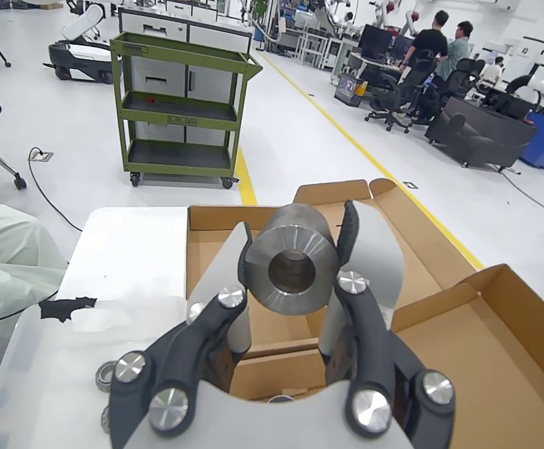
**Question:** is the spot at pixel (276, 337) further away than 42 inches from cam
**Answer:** No

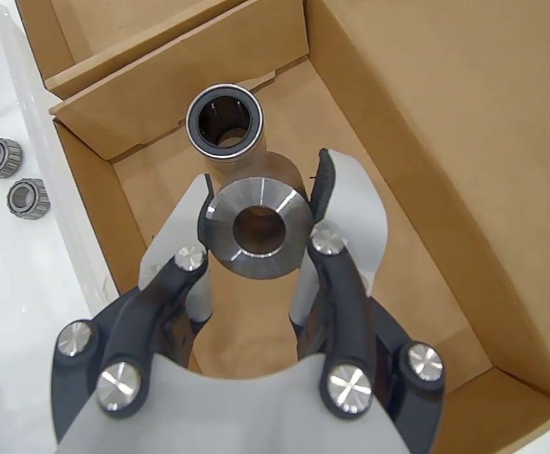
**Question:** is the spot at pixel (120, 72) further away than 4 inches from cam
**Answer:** Yes

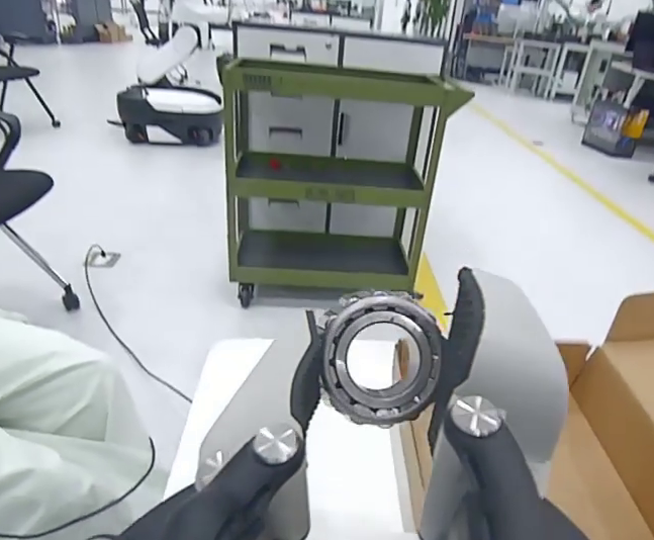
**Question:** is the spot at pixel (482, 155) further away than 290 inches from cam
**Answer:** No

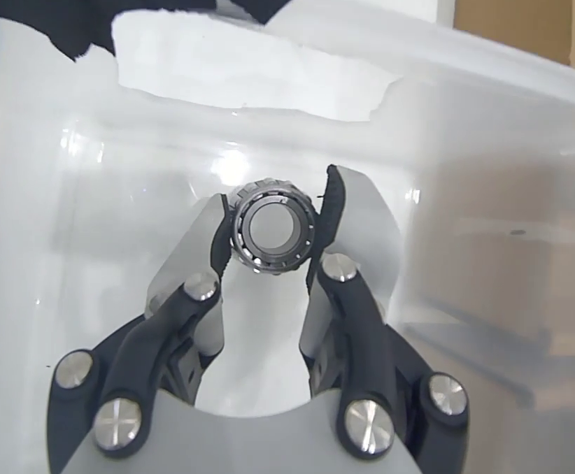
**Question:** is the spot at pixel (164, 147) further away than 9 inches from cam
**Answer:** No

